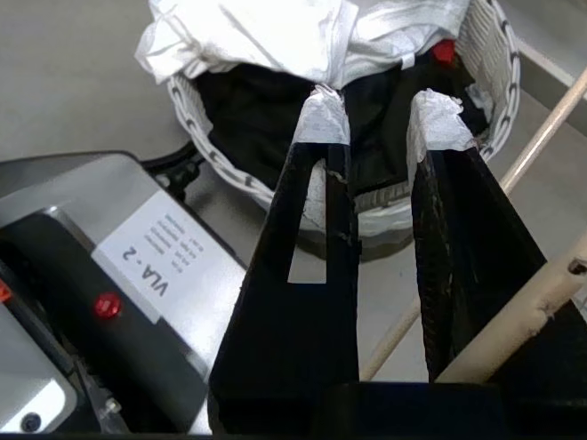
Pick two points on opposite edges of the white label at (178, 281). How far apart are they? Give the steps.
Physical span ≈ 9.7 cm
Endpoints: (146, 314), (217, 242)
Span in the image = √((217 − 146)² + (314 − 242)²) = 101 px
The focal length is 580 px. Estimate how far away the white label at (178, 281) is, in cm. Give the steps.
Depth = focal length × physical span / span in the image = 580 × 9.7 / 101 = 55.7 cm
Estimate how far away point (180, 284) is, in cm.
58.1
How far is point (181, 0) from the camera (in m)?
0.56
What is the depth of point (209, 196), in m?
0.86
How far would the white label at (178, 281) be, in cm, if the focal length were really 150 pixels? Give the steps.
Depth = focal length × physical span / span in the image = 150 × 9.7 / 101 = 14.4 cm
